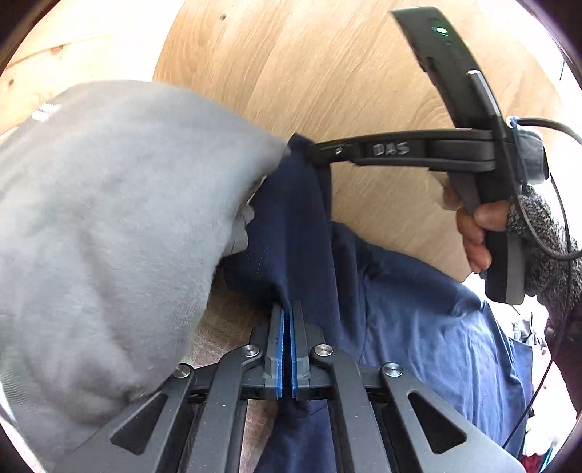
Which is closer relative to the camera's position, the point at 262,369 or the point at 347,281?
the point at 262,369

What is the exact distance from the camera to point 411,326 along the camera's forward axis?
0.192 metres

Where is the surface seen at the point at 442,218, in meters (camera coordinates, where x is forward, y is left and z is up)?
(0.239, -0.202, 0.036)

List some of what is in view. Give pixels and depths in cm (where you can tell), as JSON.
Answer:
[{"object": "dark navy garment", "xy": [291, 233], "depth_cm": 14.3}, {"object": "grey sweatshirt", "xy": [109, 237]}]

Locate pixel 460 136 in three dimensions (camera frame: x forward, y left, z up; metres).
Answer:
(0.095, -0.108, 0.069)

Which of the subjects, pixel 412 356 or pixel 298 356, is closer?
pixel 298 356

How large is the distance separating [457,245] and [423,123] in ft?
0.569

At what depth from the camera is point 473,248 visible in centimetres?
14.2

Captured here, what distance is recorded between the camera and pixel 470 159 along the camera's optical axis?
0.096 meters

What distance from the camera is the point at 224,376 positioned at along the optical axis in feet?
0.205

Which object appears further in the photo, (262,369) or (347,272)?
(347,272)

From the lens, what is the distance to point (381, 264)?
0.230 m

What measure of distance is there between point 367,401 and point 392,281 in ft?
0.654

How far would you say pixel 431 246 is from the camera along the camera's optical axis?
0.265 m

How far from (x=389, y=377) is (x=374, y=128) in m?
0.243

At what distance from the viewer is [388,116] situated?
0.658 feet

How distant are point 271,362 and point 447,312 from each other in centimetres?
25.4

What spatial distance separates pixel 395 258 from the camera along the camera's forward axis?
240mm
